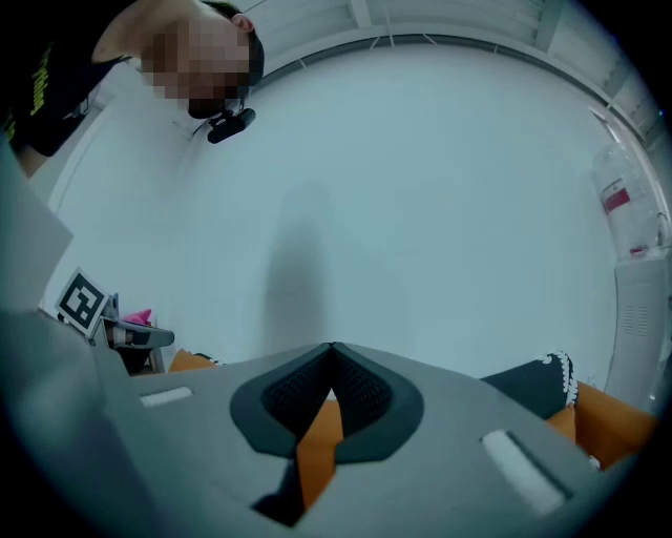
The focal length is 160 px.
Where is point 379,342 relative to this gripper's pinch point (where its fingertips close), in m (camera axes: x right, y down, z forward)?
(0.122, 0.143, 0.283)

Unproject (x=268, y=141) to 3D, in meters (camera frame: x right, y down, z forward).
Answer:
(-0.351, -0.657, 0.656)

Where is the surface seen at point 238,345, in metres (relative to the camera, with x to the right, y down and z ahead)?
(-0.392, 0.312, 0.545)

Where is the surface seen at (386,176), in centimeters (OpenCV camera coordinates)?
(15.9, -28.7, 44.1)

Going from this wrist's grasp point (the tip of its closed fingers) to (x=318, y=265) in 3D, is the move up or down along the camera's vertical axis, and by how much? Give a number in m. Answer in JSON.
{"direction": "up", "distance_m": 0.061}

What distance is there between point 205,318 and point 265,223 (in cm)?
57.7

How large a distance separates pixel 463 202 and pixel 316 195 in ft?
1.50

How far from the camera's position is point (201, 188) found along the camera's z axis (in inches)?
32.68

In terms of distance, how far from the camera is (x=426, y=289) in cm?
37.1

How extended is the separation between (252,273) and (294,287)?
7.87 inches

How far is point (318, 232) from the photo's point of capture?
0.49 meters

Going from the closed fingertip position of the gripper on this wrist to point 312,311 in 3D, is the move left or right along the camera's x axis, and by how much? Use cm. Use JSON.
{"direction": "left", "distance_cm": 6.4}

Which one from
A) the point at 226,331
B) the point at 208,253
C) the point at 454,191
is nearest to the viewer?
the point at 454,191

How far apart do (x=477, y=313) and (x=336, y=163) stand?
0.64 meters

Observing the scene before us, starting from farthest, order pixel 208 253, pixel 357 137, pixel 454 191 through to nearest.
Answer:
pixel 208 253
pixel 357 137
pixel 454 191

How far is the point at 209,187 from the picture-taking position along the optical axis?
0.78 meters

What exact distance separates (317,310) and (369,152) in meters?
0.55

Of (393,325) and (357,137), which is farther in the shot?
(357,137)

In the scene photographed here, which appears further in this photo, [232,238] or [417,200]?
[232,238]

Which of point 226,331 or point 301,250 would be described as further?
point 226,331

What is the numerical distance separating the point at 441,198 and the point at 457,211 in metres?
0.06

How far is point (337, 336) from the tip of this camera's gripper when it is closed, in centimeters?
35.1

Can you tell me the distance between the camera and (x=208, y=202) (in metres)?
0.75

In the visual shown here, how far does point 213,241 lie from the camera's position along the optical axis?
677 millimetres

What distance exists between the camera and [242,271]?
1.905 feet

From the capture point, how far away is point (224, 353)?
570 mm

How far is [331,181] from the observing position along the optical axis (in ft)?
1.64
